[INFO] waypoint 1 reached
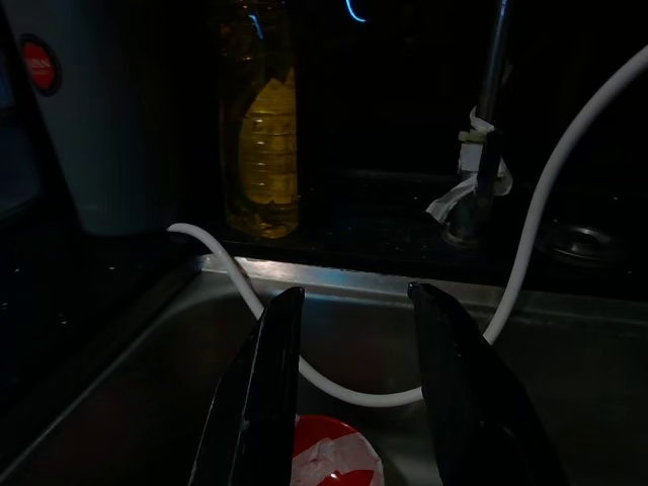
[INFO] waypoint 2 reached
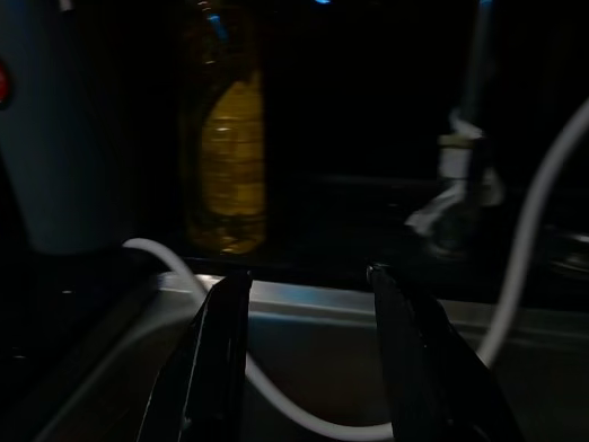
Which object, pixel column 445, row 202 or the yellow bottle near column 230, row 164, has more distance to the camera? yellow bottle near column 230, row 164
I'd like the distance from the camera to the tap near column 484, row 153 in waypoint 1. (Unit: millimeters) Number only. 316
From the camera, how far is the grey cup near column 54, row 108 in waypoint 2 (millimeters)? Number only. 358
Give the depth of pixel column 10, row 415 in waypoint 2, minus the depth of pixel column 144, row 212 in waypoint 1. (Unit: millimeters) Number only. -141
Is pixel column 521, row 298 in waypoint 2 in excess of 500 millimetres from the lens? No.
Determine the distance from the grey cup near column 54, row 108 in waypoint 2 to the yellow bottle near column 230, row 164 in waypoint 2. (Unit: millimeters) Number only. 150
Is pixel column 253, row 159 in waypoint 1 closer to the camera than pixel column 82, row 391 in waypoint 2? No.
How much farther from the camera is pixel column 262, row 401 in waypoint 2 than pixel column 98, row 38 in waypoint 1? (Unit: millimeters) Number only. 56
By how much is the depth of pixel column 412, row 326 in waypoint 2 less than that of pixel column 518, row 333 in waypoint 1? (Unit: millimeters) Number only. 265
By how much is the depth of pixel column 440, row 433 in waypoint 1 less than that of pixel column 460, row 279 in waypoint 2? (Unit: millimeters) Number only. 298
